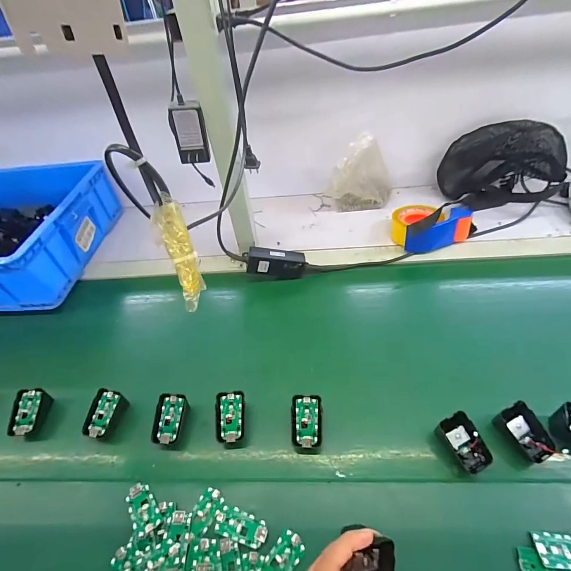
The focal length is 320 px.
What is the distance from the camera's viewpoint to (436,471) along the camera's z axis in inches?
16.99

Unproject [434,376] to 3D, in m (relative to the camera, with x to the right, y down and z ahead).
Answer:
(0.388, 0.237, 0.847)

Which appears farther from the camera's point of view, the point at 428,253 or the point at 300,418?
the point at 428,253

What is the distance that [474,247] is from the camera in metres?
0.688

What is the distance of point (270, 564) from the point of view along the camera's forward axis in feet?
1.234

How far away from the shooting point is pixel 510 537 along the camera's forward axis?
1.249 feet

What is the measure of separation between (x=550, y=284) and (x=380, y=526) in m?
0.522

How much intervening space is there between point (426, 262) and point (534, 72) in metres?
0.494

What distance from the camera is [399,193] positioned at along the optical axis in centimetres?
86.3

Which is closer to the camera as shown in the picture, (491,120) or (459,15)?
(459,15)

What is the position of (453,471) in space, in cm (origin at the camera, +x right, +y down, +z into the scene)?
(22.3, 24.7, 43.0)

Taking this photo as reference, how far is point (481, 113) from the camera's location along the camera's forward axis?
2.647 ft

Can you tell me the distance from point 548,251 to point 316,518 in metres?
0.679

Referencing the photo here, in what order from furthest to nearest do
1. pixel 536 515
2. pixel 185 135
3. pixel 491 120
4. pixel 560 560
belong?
pixel 491 120 → pixel 185 135 → pixel 536 515 → pixel 560 560

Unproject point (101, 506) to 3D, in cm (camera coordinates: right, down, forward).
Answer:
(-36.4, 43.6, 64.0)

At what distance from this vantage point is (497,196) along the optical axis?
2.550 feet

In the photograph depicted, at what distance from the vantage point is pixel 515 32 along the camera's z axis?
26.92 inches

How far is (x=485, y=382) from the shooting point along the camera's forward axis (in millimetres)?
819

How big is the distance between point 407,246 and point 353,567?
1.771 ft

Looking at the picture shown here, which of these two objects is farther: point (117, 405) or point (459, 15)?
point (459, 15)

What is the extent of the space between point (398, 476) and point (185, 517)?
280mm

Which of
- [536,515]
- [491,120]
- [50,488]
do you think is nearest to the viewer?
[536,515]

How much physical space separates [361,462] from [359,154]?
607 mm
